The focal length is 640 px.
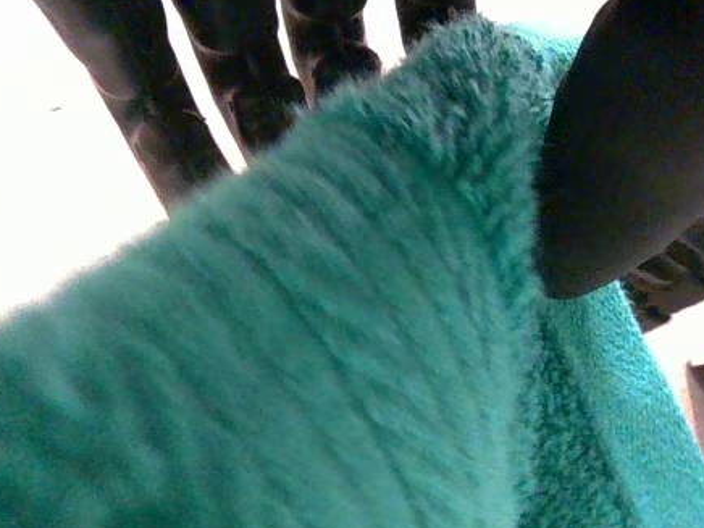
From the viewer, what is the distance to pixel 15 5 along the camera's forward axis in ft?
2.221

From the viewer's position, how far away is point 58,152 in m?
0.652

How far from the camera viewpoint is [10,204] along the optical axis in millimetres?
608

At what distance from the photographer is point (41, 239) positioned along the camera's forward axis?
61.4 centimetres

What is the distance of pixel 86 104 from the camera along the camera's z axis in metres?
0.688

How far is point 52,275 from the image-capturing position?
0.608 m

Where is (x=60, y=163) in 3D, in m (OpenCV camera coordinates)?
(-0.280, -0.096, 0.650)

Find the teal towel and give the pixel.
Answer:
[304,391]

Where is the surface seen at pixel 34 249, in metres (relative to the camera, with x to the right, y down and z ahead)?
(-0.287, -0.012, 0.607)

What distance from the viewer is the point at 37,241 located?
0.611m

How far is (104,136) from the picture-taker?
0.689 meters
